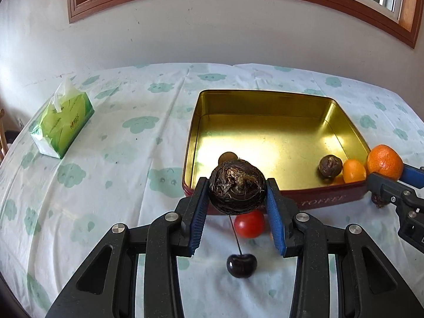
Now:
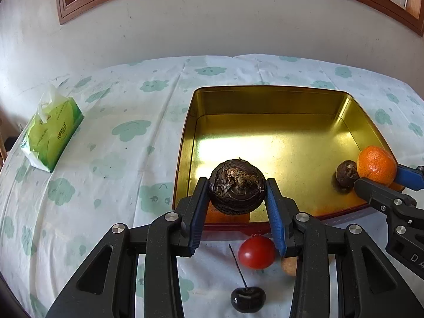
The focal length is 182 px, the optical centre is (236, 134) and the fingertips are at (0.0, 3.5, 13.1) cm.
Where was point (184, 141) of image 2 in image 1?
[191, 137]
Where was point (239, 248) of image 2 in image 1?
[234, 219]
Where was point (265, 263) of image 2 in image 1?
[256, 232]
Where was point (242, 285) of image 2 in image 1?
[237, 252]
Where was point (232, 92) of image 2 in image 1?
[231, 95]
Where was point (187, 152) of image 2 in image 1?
[192, 146]
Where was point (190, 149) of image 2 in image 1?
[194, 143]
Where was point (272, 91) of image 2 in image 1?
[266, 96]
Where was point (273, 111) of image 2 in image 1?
[267, 113]
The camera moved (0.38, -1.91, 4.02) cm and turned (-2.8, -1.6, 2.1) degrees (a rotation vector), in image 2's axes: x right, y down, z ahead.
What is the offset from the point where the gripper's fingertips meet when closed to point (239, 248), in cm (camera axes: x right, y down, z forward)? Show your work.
In image 1: (234, 219)
Lens distortion: too large to triangulate
Depth ≈ 13.0 cm
Right of the camera ≈ 0.2 cm
Down from the camera ≈ 9.4 cm
From the fingertips = (right, down, depth) − fingertips = (0.2, 9.4, 13.0) − (0.0, 3.5, 13.1) = (0.2, 5.9, -0.1) cm
Between the fingers? no
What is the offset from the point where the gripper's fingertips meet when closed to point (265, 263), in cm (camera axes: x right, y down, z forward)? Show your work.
In image 1: (256, 232)
Lens distortion: too large to triangulate
Depth ≈ 11.6 cm
Right of the camera ≈ 2.3 cm
Down from the camera ≈ 10.2 cm
From the fingertips = (right, down, depth) − fingertips = (2.3, 10.2, 11.6) − (0.0, 3.5, 13.1) = (2.3, 6.7, -1.5) cm
Between the fingers? no
